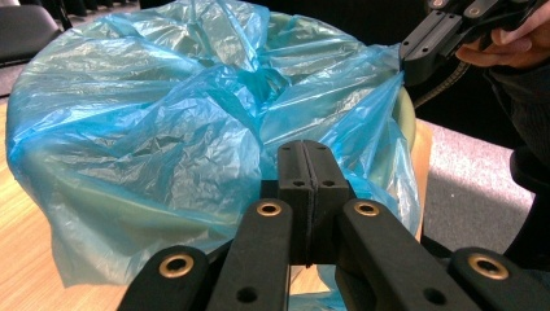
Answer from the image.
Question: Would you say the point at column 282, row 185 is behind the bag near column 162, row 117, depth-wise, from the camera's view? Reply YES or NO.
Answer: NO.

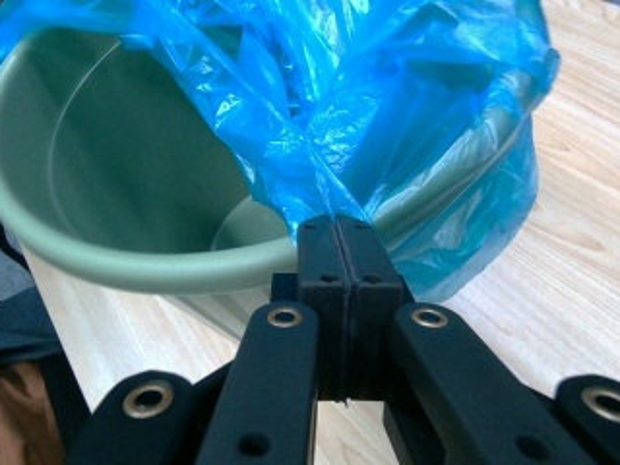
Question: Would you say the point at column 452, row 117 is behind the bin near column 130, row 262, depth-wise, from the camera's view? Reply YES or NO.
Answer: YES.

